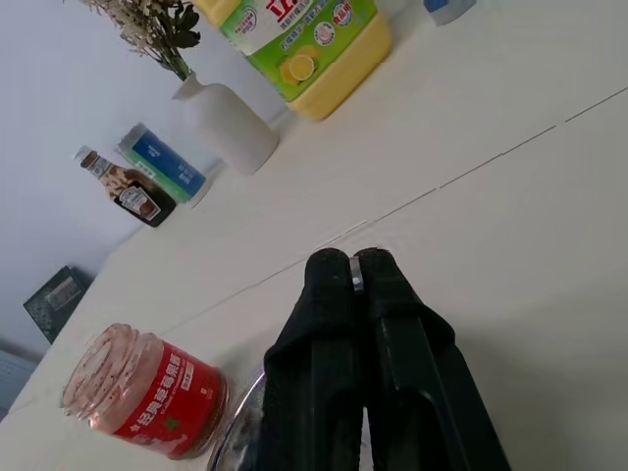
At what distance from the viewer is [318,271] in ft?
0.287

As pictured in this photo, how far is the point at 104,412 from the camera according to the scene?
0.219m

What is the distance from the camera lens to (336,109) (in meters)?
0.466

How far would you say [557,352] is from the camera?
14.1 centimetres

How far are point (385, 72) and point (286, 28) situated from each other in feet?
0.388

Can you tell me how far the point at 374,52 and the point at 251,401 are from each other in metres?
0.388

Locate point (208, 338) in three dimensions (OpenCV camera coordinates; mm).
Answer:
(-89, 90, 337)

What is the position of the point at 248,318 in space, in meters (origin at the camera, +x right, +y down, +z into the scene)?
(-0.049, 0.067, 0.311)

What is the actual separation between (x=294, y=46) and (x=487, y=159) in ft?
0.883

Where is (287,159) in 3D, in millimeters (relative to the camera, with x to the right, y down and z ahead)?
(-27, -95, 481)

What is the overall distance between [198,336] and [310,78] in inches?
11.68

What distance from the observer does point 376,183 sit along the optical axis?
0.995 ft

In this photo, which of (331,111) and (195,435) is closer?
(195,435)

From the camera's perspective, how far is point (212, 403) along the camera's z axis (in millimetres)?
250

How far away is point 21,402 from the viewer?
671 mm

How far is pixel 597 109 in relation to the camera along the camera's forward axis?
0.654 ft

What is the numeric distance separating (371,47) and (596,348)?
15.44 inches

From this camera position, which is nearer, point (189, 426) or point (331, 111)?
point (189, 426)

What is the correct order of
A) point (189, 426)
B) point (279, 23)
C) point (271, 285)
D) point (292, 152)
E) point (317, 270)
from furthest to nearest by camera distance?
1. point (292, 152)
2. point (279, 23)
3. point (271, 285)
4. point (189, 426)
5. point (317, 270)

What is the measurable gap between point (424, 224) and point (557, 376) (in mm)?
117

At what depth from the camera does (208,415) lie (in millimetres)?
247

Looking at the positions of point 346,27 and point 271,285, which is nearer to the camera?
point 271,285

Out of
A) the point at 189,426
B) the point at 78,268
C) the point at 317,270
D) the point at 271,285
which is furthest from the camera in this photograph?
the point at 78,268
